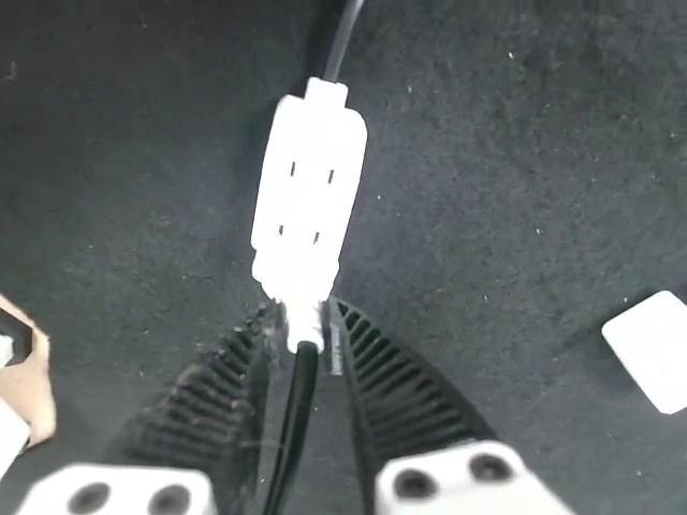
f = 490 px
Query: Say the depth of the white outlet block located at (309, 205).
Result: About 14.4 centimeters
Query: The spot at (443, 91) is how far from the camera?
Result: About 16.0 centimeters
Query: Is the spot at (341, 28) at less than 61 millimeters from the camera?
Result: No
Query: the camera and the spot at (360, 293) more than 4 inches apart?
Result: Yes
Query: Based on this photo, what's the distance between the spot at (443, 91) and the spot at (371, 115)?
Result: About 2.4 centimeters
